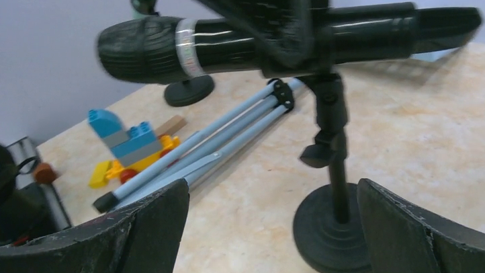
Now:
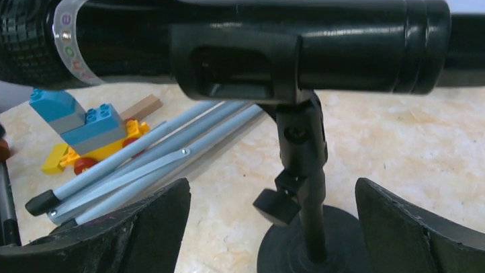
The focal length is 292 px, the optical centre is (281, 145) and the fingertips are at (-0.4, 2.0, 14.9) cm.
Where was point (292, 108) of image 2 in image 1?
[327, 77]
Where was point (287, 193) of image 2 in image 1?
[324, 145]
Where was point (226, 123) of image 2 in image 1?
[247, 130]
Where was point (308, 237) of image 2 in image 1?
[335, 202]
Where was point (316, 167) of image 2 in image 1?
[342, 125]
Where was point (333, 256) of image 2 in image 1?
[356, 218]
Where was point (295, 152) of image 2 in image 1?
[328, 112]
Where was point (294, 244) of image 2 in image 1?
[322, 212]
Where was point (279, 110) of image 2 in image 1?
[318, 81]
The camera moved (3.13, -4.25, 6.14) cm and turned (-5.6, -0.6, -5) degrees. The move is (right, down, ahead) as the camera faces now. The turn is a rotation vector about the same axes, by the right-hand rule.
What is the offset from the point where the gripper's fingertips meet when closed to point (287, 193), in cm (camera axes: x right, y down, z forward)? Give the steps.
Same point in image 1: (324, 145)
Lens distortion: small
Corrected for the turn = (324, 145) rotated by (5.6, 0.6, 5) degrees = (328, 120)
Parallax in y = 120 - 193 = -73 px
Pixels from centre = 120 - 145 = -25 px
Depth = (focal length * move down - pixels from centre * move ahead) / parallax = (292 * (-4.25) - (-25) * 6.14) / (-73) = (-1241 - (-153.5)) / (-73) = -1087.5 / (-73) = 14.9 cm
Right of the camera = (x - centre x) * depth / focal length = (287 - 281) * 14.9 / 292 = 0.3 cm
Down from the camera = (y - centre y) * depth / focal length = (193 - 145) * 14.9 / 292 = 2.4 cm
Offset = (right, down, depth) - fingertips = (0.3, 2.4, 14.9) - (-0.4, 2.0, 14.9) = (0.7, 0.4, 0.0) cm
Is that point where the fingertips would close? yes
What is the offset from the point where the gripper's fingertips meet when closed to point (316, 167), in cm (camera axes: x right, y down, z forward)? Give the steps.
Same point in image 1: (342, 125)
Lens distortion: small
Corrected for the turn = (342, 125) rotated by (5.6, 0.6, 5) degrees = (349, 102)
Parallax in y = 102 - 167 = -65 px
Pixels from centre = 102 - 145 = -43 px
Depth = (focal length * move down - pixels from centre * move ahead) / parallax = (292 * (-4.25) - (-43) * 6.14) / (-65) = (-1241 - (-264.02)) / (-65) = -976.98 / (-65) = 15.0 cm
Right of the camera = (x - centre x) * depth / focal length = (316 - 281) * 15.0 / 292 = 1.8 cm
Down from the camera = (y - centre y) * depth / focal length = (167 - 145) * 15.0 / 292 = 1.1 cm
Offset = (right, down, depth) - fingertips = (1.8, 1.1, 15.0) - (-0.4, 2.0, 14.9) = (2.2, -0.9, 0.1) cm
Is that point where the fingertips would close? maybe
